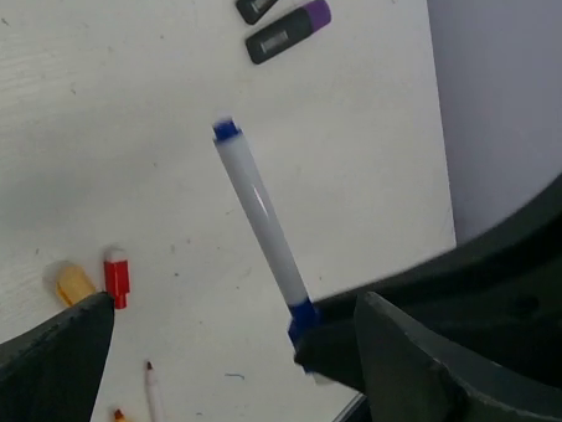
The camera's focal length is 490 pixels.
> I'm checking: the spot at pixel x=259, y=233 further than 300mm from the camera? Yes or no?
No
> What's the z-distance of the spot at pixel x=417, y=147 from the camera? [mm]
Somewhere near 630mm.
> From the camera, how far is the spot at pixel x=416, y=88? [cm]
Somewhere near 61.8cm.
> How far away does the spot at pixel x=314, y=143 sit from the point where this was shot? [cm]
Close to 48.0cm.
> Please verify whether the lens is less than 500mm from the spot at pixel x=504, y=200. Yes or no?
No
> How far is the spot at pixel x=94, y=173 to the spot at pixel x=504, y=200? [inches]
I get 23.5in.
